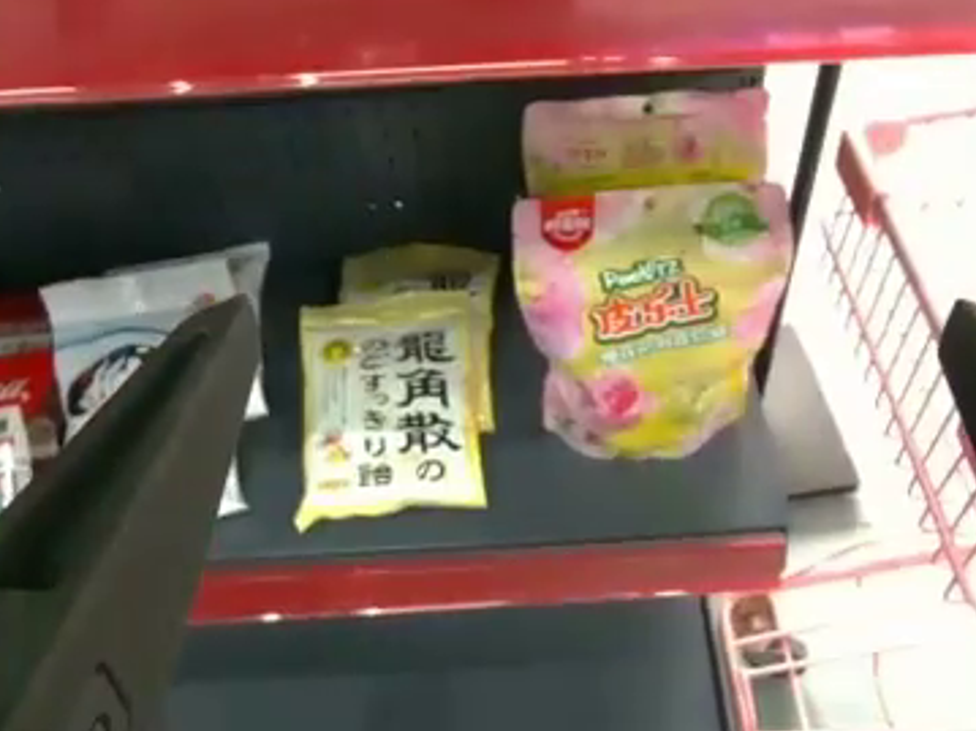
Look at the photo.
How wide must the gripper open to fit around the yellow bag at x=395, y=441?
approximately 0.118 metres
